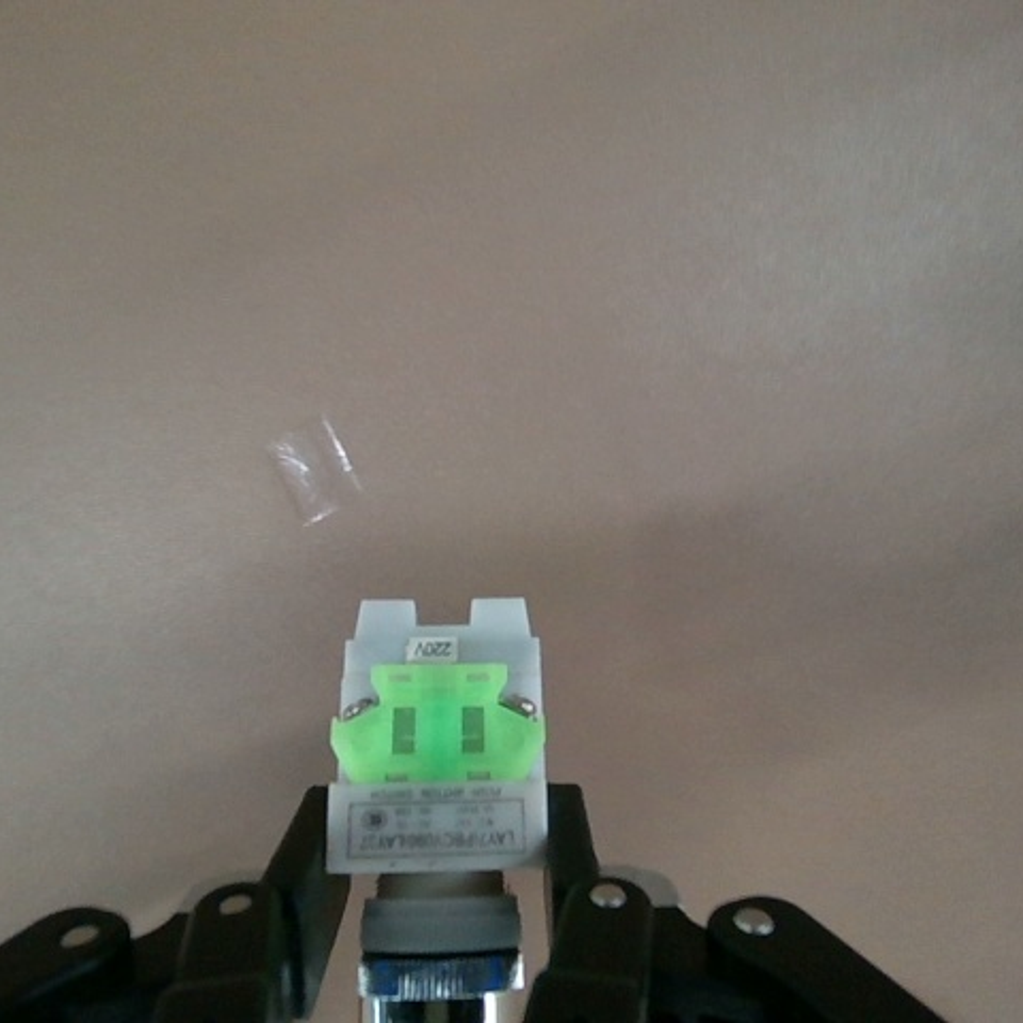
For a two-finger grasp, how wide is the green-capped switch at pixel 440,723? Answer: Something like 2.0 centimetres.
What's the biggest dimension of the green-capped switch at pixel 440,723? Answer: Maybe 3.6 centimetres.
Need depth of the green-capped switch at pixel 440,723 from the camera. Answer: It's 14.3 centimetres away.
